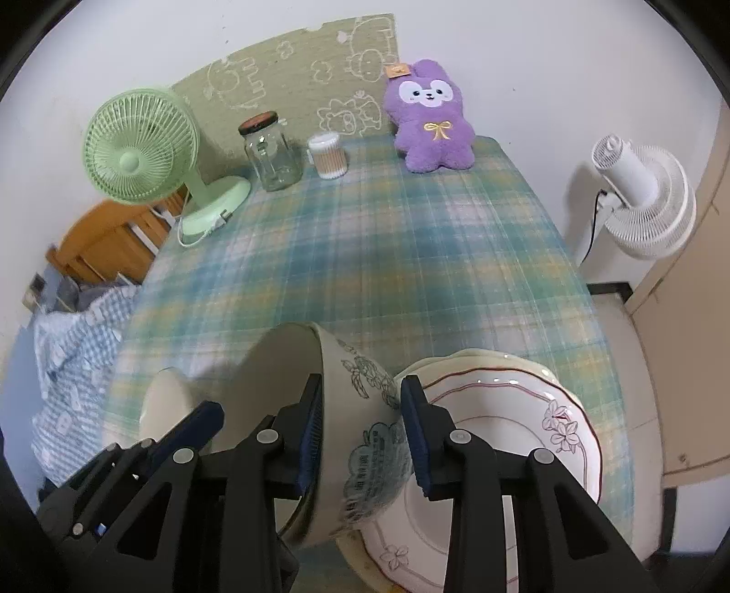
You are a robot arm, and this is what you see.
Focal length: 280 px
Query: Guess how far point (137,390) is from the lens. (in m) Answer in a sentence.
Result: It's 0.301 meters away.
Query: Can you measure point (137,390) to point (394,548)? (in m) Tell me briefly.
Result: Roughly 0.387 meters in a straight line.
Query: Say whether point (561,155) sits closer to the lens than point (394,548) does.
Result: No.
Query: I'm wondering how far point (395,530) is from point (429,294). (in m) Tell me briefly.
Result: Straight line: 0.227 meters.
